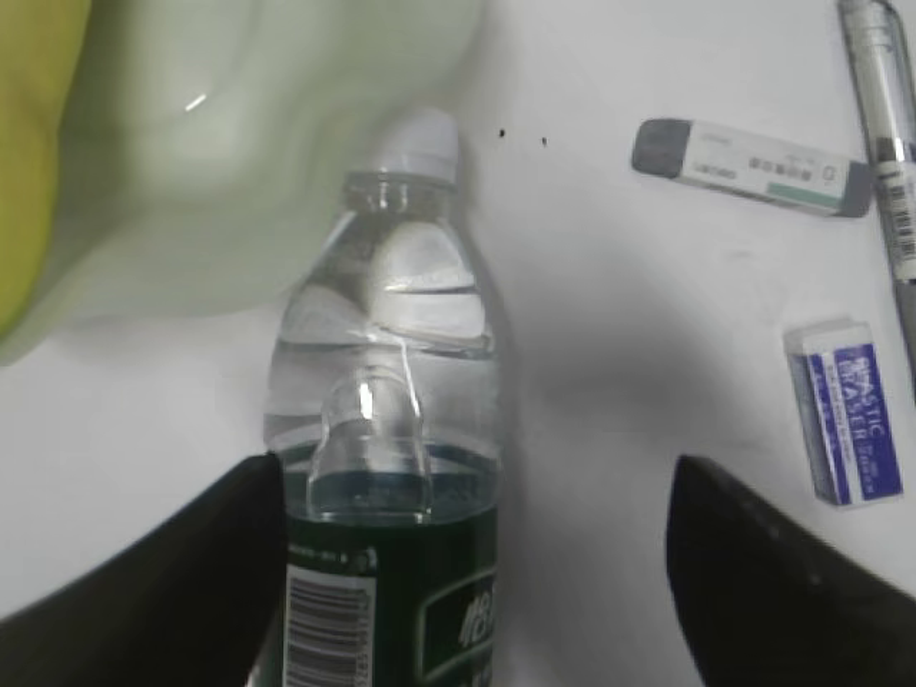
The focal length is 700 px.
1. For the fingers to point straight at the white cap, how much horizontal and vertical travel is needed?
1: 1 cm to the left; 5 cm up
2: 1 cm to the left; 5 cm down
1
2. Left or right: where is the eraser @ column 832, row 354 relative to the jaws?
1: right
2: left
1
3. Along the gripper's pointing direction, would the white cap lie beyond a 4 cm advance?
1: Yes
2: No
1
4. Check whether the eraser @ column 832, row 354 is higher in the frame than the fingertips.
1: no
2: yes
2
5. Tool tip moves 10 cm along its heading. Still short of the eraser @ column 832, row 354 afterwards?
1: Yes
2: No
2
